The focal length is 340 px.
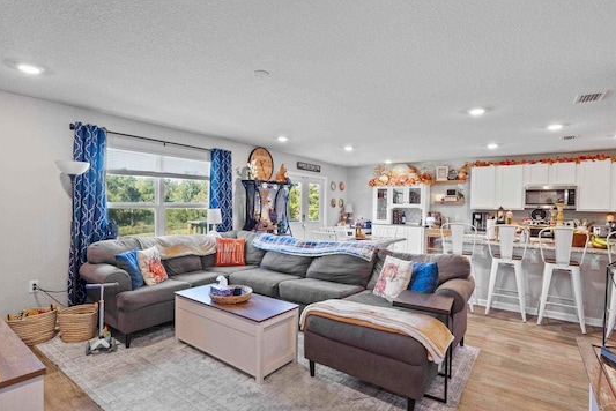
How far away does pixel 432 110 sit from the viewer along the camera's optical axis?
3.67 meters

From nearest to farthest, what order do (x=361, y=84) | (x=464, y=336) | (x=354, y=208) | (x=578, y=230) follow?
(x=361, y=84), (x=464, y=336), (x=578, y=230), (x=354, y=208)

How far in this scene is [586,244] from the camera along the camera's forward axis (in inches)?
158

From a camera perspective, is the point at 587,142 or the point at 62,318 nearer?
the point at 62,318

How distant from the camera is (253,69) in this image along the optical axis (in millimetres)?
2573

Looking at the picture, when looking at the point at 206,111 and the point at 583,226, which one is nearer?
the point at 206,111

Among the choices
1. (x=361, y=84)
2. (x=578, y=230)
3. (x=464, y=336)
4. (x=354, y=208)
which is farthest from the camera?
(x=354, y=208)

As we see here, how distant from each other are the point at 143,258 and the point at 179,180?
1.57 m

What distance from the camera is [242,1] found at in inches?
66.6

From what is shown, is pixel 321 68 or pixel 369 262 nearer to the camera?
pixel 321 68

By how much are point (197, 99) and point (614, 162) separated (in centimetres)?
663

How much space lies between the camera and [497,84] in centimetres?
290

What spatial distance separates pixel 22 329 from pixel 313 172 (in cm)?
573

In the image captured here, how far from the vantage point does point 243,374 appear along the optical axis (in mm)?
2673

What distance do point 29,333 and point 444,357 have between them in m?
3.49

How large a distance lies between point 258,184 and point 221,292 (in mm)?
2862

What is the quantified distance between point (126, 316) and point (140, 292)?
235 millimetres

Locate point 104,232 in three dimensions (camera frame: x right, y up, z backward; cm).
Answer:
(-230, -30, -376)

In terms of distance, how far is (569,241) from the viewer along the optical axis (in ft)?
12.8

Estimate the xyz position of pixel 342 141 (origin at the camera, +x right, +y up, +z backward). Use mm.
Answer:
(540, 1027, -5448)

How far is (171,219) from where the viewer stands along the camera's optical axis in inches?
186

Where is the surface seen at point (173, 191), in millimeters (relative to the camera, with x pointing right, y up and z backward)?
(-1893, 209, -4722)

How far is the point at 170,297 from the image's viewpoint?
341 centimetres
